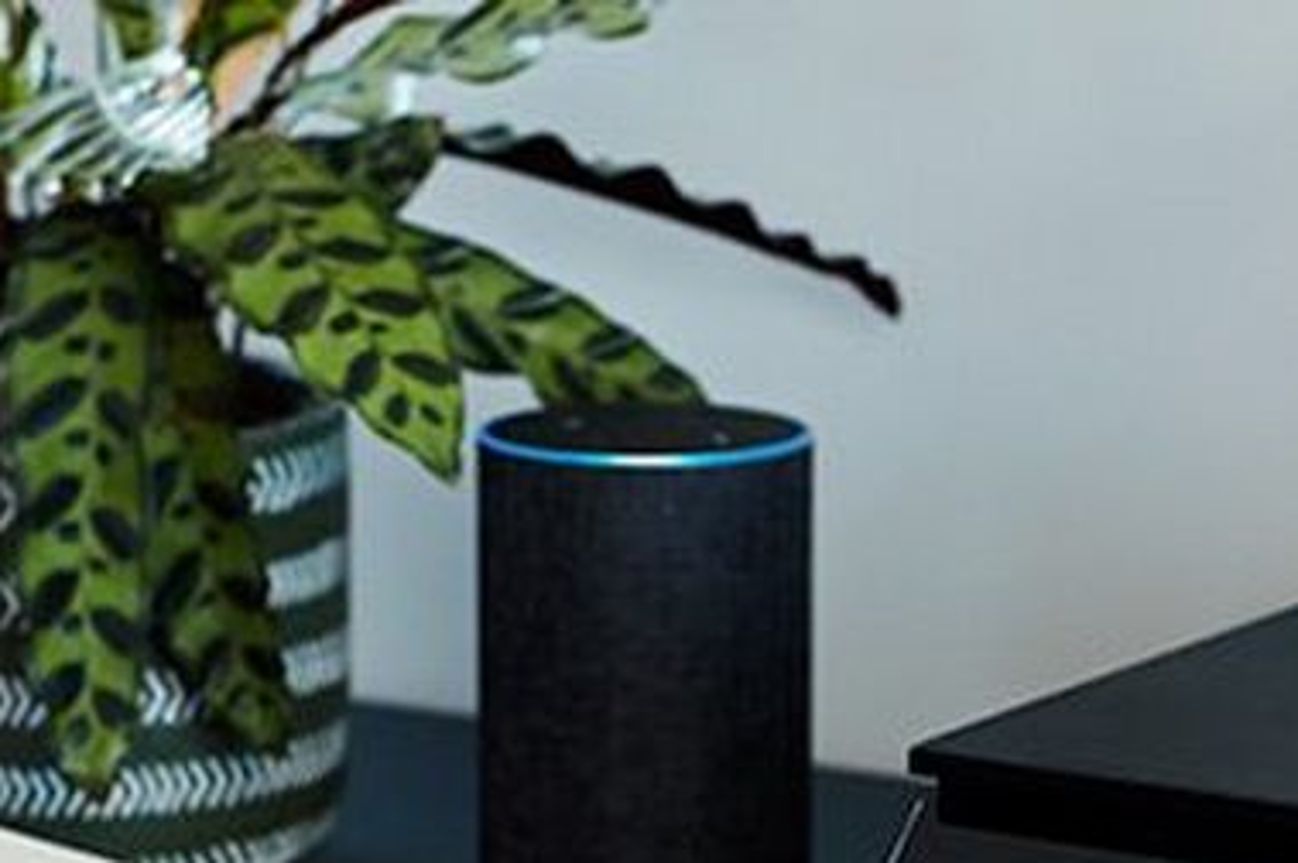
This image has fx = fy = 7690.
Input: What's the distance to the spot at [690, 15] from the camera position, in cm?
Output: 221.3 cm
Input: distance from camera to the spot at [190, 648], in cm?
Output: 199.3 cm
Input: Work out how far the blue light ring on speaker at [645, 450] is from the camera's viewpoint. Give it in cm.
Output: 195.2 cm
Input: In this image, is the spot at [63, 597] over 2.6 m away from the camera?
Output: Nope
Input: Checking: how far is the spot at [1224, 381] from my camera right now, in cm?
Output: 213.8 cm
